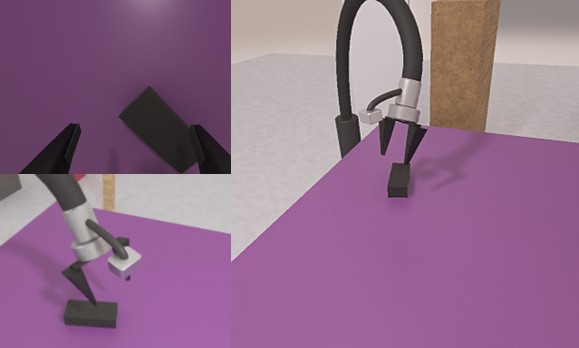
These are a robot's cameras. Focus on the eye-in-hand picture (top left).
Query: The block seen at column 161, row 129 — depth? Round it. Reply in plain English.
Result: The block seen at column 161, row 129 appears at a camera distance of 0.17 meters.
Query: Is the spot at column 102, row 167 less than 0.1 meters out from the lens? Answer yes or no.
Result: No.
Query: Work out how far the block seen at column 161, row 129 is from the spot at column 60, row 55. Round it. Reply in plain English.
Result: Measured in 3D, the distance from the block seen at column 161, row 129 to the spot at column 60, row 55 is 0.18 meters.
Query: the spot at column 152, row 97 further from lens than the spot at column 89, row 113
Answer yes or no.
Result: No.
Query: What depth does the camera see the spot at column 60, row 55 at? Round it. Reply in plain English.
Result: Measured from the camera, the spot at column 60, row 55 is 0.23 meters away.
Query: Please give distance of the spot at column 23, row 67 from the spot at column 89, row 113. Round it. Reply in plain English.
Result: Between the spot at column 23, row 67 and the spot at column 89, row 113, the distance is 0.15 meters.
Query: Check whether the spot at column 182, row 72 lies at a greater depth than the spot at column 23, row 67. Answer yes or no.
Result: No.
